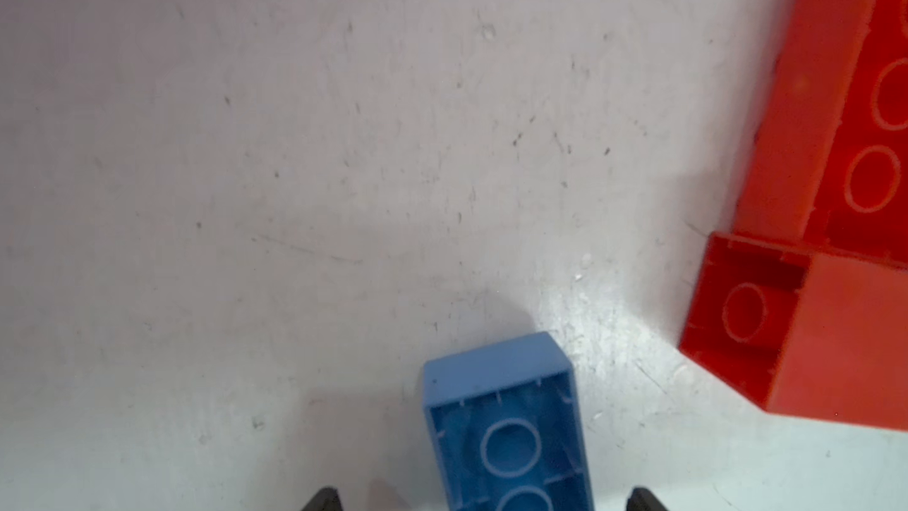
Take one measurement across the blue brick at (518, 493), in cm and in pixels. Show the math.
True size ~ 3.1 cm
Opposite edges: (449, 510), (589, 476)
Apparent size = sqrt((589 - 449)**2 + (510 - 476)**2) = 144 px
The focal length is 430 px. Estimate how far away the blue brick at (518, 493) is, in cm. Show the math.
Distance = focal length * true size / apparent size = 430 * 3.1 / 144 = 9.3 cm
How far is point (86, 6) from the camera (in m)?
0.083
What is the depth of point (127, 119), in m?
0.087
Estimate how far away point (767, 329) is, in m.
0.092
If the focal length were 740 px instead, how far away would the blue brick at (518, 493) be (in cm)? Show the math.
Distance = focal length * true size / apparent size = 740 * 3.1 / 144 = 15.9 cm
